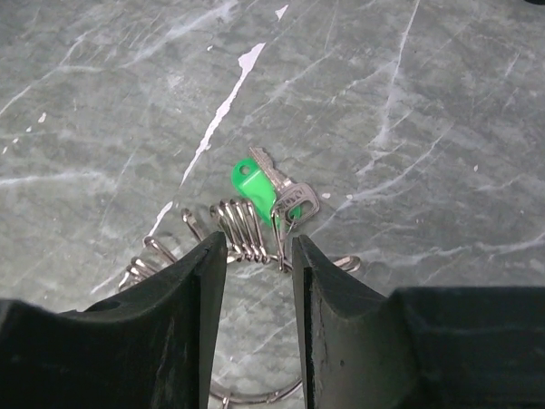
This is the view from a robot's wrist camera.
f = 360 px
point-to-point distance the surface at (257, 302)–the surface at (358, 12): 7.3 inches
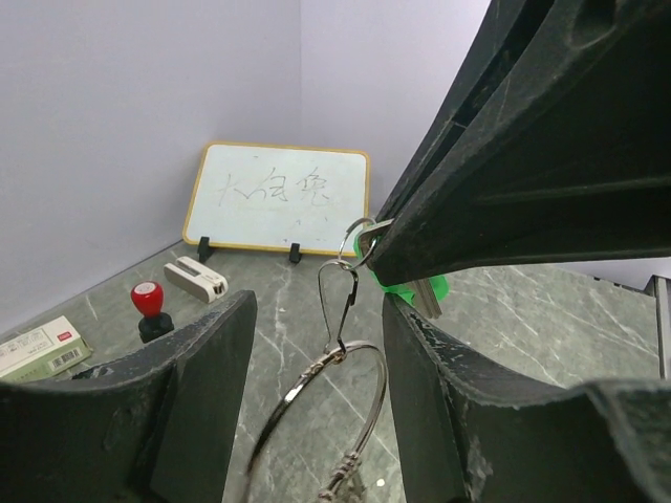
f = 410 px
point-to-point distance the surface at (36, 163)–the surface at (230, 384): 21.6 inches
